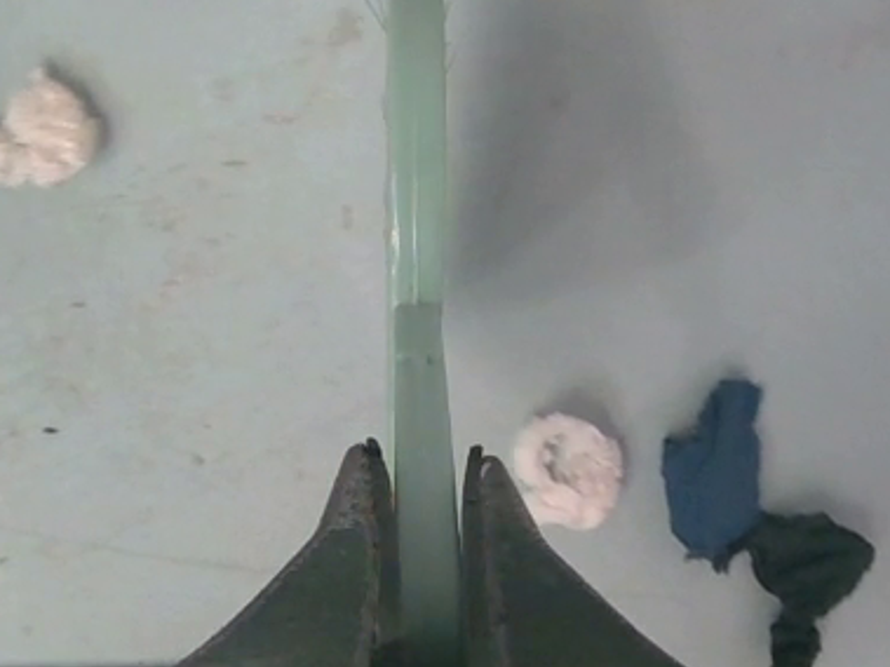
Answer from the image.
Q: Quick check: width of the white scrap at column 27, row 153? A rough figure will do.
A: I'd estimate 0.02 m.
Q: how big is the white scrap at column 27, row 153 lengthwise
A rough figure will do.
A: 0.03 m or so.
